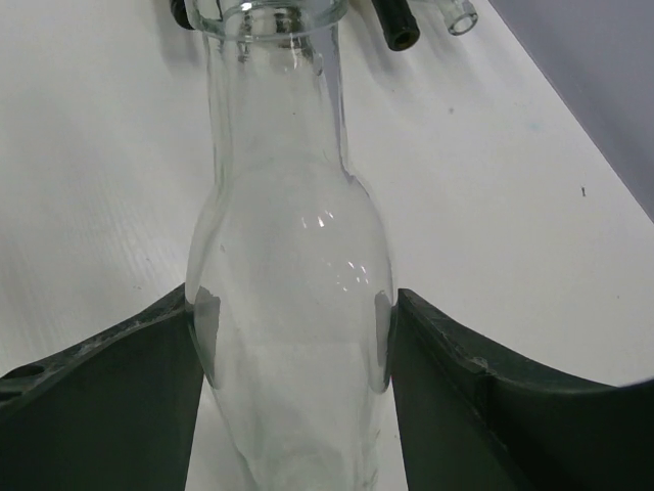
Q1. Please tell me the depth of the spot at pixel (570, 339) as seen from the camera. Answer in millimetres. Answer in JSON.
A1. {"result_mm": 380}

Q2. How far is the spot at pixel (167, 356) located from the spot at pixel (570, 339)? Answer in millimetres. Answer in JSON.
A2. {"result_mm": 377}

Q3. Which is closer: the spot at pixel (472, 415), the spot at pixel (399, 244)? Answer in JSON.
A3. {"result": "spot at pixel (472, 415)"}

